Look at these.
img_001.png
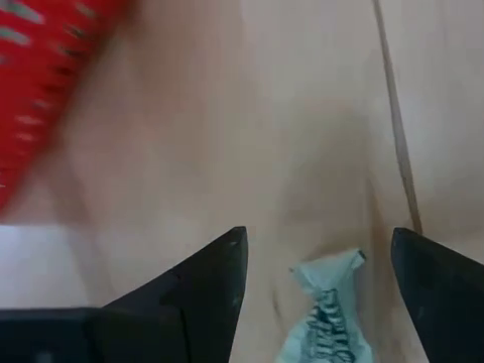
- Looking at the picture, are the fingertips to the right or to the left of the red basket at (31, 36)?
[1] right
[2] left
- 1
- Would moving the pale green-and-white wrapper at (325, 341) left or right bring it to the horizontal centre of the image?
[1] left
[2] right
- 1
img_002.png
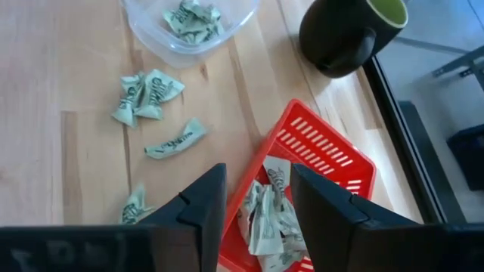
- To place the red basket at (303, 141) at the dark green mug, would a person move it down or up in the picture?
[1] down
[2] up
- 2
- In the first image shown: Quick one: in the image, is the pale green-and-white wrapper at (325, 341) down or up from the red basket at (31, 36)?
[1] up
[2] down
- 2
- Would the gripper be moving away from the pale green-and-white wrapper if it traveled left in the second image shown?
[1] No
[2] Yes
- 1
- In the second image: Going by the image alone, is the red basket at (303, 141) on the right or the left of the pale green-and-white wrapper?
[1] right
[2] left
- 1
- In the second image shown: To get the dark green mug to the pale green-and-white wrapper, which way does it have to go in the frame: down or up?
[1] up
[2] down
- 2
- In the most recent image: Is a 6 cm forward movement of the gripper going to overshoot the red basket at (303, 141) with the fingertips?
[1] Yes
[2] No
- 2
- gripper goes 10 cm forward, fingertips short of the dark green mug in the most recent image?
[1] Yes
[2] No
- 1
